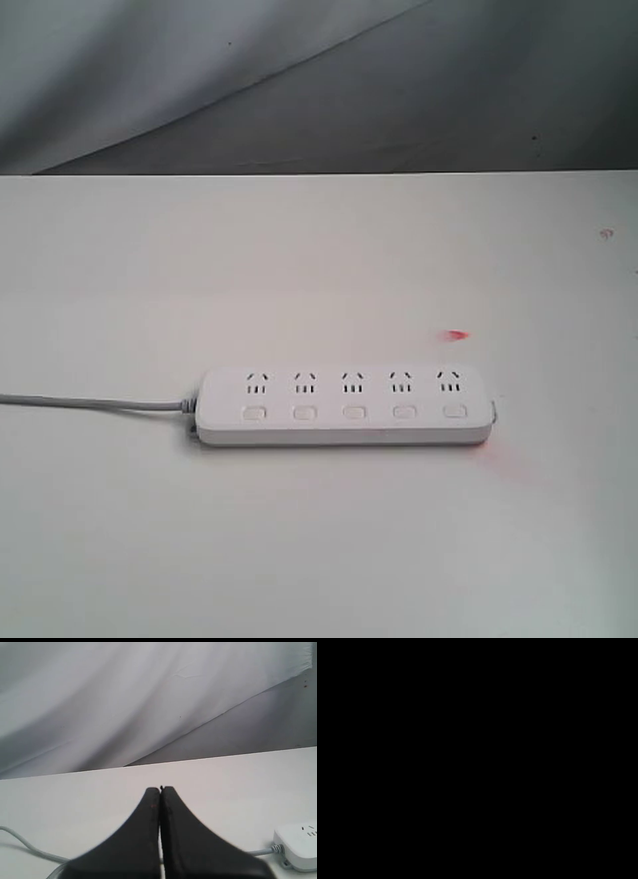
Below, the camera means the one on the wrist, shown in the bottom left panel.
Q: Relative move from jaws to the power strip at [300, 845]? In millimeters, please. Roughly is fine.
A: I'd say 193 millimeters right, 171 millimeters down and 169 millimeters forward.
